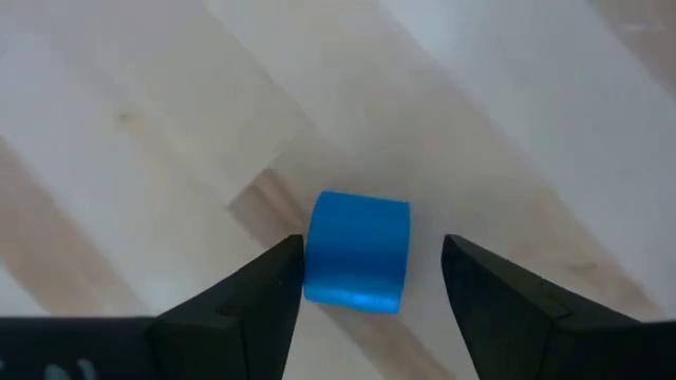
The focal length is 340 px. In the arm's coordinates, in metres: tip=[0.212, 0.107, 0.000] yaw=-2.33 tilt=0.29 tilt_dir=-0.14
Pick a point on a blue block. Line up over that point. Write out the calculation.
Blue block: pixel (357, 251)
Where the gripper would land: (374, 250)
Gap right in the picture ≈ -0.004 m
Gap up in the picture ≈ 0.003 m
Picture right, in the arm's axes = (cos(yaw), sin(yaw)) = (cos(-2.33), sin(-2.33)) = (-0.688, -0.725)
Picture up, in the arm's axes = (-sin(yaw), cos(yaw)) = (0.725, -0.688)
Move = gap right · picture right + gap up · picture up = -0.004 · (-0.688, -0.725) + 0.003 · (0.725, -0.688) = (0.005, 0.001) m
Goal = tip + move = (0.212, 0.107) + (0.005, 0.001) = (0.217, 0.108) m
Distance to move = √(0.005² + 0.001²) = 0.005 m
Already lined up (within 0.02 m)? 0.005 < 0.02, so yes
